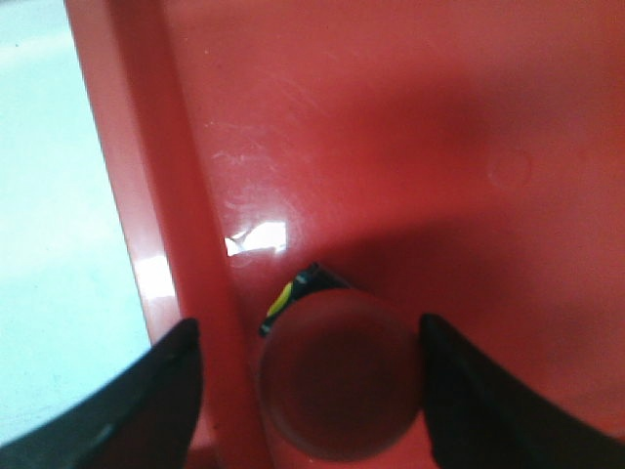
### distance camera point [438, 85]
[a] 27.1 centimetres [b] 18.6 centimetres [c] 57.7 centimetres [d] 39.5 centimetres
[b]

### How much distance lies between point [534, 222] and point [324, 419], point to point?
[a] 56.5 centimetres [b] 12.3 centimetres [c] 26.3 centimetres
[b]

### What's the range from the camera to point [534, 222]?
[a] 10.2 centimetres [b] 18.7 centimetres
[b]

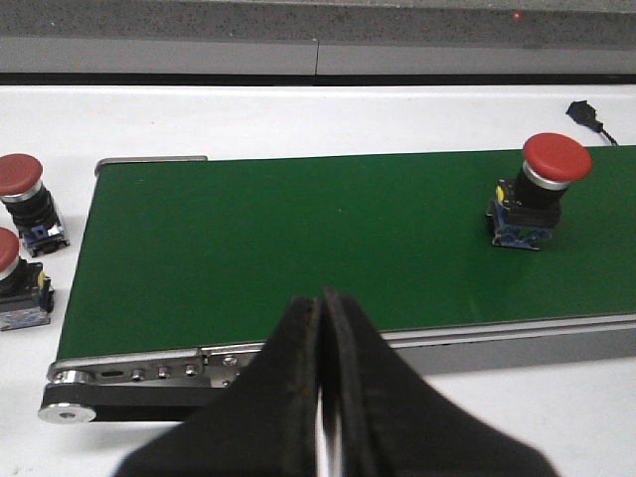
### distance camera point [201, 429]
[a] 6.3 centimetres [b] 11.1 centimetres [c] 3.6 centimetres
[a]

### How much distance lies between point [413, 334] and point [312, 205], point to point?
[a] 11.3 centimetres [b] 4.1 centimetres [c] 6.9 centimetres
[a]

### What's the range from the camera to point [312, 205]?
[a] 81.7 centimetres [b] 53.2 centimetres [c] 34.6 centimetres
[c]

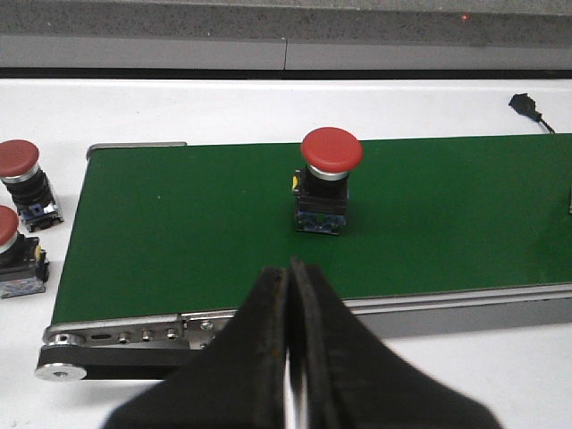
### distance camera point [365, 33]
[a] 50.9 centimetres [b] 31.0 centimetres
[a]

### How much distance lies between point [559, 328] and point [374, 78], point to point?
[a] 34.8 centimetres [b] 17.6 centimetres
[a]

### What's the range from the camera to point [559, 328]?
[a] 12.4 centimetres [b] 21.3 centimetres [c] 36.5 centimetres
[c]

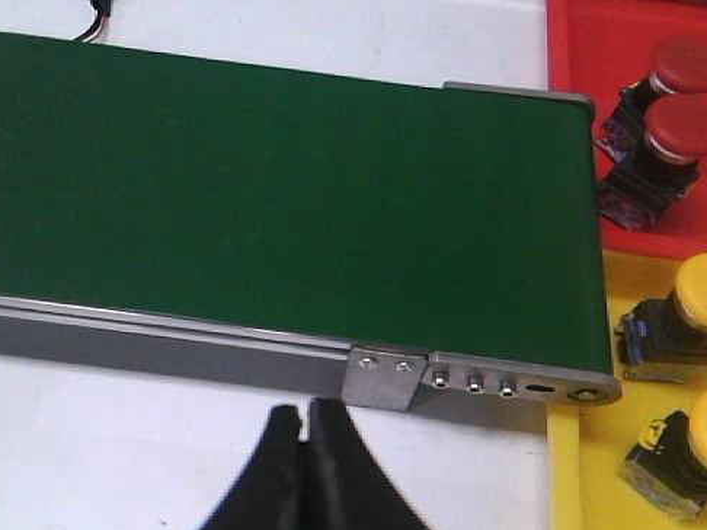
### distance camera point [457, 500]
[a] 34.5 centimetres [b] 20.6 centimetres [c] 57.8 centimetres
[a]

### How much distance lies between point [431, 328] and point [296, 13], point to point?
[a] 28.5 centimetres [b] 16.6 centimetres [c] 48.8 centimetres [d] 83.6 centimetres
[a]

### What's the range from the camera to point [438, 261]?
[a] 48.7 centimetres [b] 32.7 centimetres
[b]

